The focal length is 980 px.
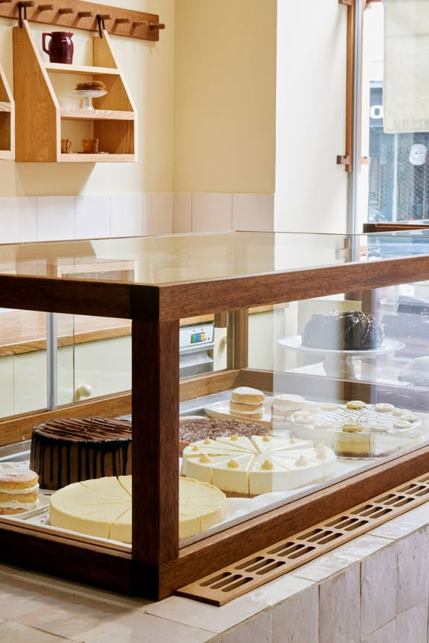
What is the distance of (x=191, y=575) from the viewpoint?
4.01ft

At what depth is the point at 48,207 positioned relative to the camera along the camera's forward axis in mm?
4269

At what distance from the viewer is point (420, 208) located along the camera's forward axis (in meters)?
4.96

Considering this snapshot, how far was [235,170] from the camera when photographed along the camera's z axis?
4.82 m

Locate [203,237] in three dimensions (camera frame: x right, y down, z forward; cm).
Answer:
(-2, -17, 199)

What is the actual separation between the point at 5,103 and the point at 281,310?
99.1 inches

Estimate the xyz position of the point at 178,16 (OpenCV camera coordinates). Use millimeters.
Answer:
(-182, -1527, 4891)

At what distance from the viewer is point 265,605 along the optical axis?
1.16 meters

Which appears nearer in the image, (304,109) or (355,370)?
(355,370)

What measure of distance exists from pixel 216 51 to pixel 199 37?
0.12 meters

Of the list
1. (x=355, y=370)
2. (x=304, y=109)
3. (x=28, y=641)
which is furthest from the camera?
(x=304, y=109)

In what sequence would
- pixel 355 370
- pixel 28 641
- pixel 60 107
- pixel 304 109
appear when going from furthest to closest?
pixel 304 109, pixel 60 107, pixel 355 370, pixel 28 641

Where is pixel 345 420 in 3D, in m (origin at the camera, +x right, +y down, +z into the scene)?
(0.22, 0.16, 1.64)

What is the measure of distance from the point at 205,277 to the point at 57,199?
10.5 ft

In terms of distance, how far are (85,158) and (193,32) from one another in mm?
1133

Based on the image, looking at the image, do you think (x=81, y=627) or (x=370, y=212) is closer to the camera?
(x=81, y=627)

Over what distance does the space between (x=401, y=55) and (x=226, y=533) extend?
4040mm

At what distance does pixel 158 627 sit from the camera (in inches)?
43.5

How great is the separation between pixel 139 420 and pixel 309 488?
40 centimetres

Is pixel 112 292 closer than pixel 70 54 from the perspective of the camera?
Yes

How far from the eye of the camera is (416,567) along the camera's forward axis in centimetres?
145

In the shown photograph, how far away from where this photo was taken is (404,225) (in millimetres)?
2828

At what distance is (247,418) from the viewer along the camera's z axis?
163 centimetres
